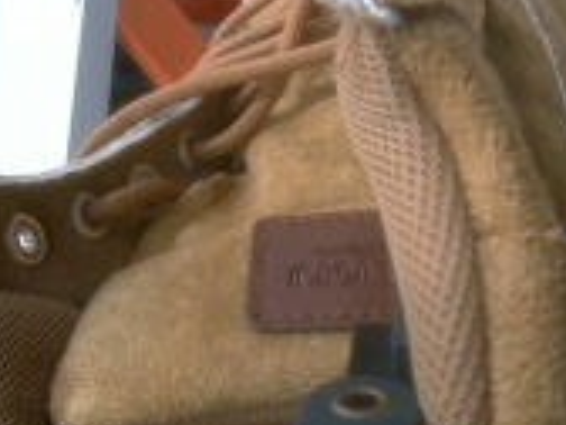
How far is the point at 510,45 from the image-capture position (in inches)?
5.18

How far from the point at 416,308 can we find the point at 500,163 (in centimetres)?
1.8

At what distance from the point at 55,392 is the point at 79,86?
17.6 cm

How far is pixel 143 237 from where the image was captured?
0.155m

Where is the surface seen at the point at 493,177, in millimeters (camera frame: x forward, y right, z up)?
(76, 23, 4)

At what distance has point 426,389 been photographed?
7.2 centimetres

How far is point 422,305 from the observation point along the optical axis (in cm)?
7.4

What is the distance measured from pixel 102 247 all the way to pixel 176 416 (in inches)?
2.10

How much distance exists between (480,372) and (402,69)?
1.37 inches

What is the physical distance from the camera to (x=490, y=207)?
0.246 feet

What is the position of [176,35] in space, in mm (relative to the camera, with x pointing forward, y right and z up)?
(301, -39, 69)

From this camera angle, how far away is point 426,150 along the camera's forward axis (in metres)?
0.078

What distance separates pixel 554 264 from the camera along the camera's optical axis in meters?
0.071

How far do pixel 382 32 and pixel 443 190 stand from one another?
0.020 m

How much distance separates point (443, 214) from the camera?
0.248 feet

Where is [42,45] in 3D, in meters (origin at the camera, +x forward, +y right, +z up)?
(0.305, -0.089, 0.064)

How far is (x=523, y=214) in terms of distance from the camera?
0.242 feet

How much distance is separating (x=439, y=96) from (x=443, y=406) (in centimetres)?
3.4
